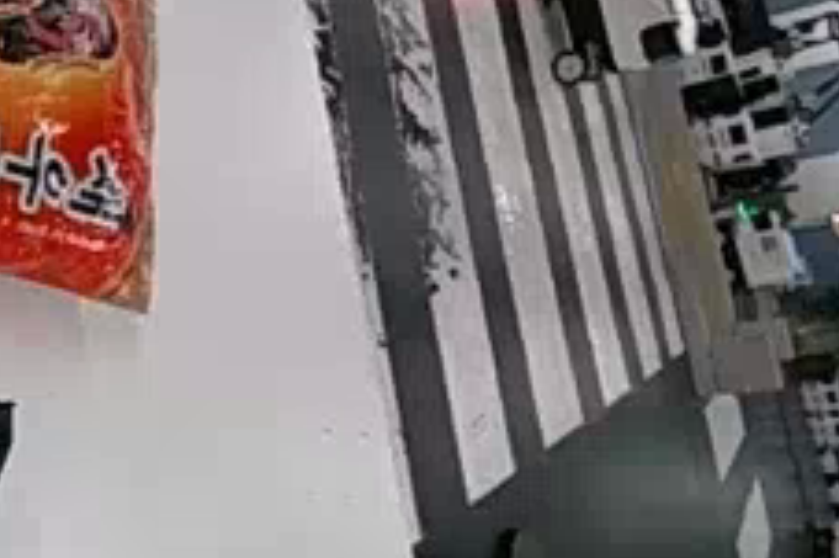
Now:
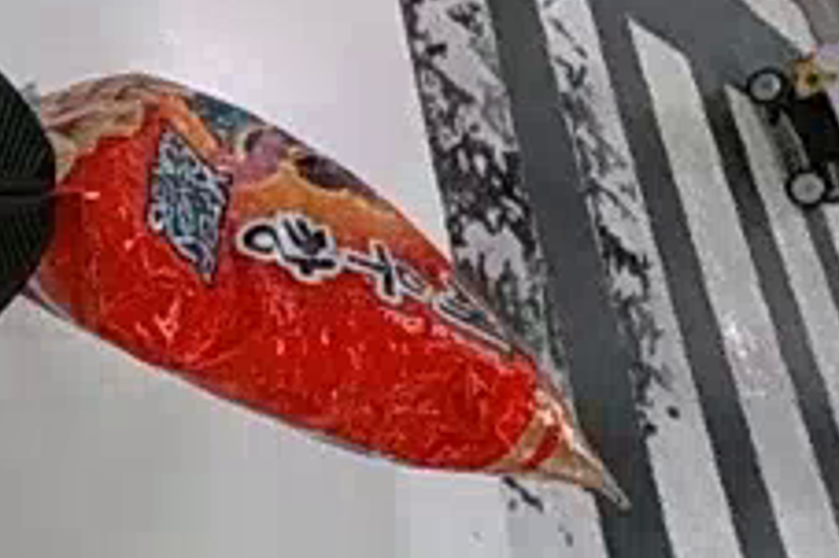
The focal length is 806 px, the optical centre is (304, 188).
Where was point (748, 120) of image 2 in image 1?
[527, 1]
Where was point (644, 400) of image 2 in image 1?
[431, 263]
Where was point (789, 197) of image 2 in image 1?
[554, 76]
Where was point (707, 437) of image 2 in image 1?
[479, 292]
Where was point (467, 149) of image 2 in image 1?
hidden
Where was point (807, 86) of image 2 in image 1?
out of view
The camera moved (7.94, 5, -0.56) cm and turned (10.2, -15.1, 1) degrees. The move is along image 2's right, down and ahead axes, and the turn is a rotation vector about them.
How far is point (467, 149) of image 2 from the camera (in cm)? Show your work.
Same point in image 1: hidden, so can't triangulate
Estimated depth ≈ 207.9 cm
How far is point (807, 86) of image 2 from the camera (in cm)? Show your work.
Same point in image 1: out of view, so can't triangulate
Estimated depth ≈ 381.4 cm
